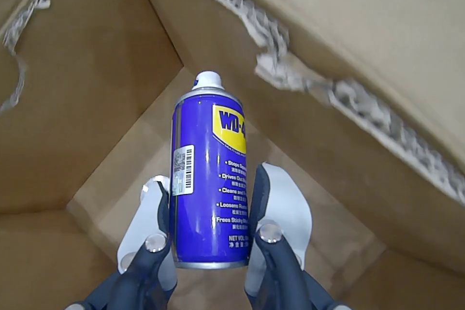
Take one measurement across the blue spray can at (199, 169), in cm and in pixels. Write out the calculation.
Actual span ≈ 3.6 cm
Edge pixels: (170, 171), (245, 168)
Apparent span = √((245 - 170)² + (171 - 168)²) = 75 px
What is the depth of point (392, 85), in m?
0.085
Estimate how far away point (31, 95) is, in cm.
15.1
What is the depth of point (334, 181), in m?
0.192
